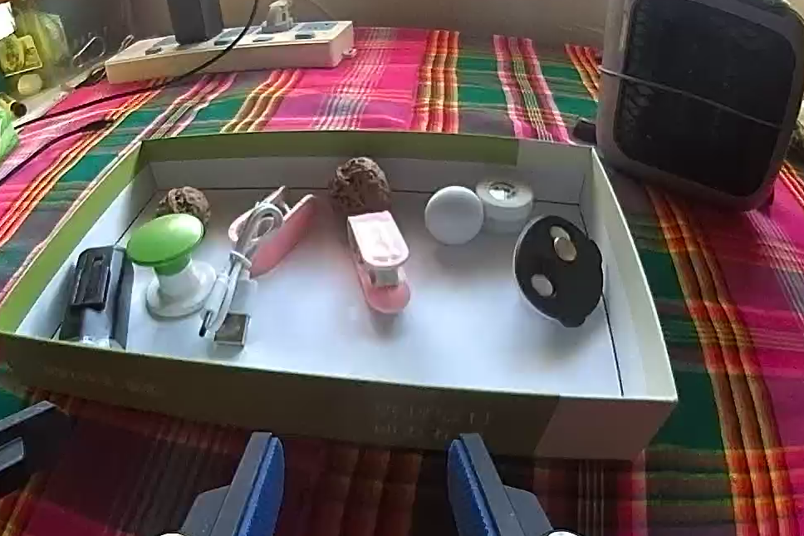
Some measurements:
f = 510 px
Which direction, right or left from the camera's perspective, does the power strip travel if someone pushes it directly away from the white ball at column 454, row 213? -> left
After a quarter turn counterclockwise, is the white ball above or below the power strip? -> above
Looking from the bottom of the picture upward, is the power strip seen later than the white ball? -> yes
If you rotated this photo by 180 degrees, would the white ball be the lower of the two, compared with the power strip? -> no
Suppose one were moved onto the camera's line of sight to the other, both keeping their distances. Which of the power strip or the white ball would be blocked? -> the power strip
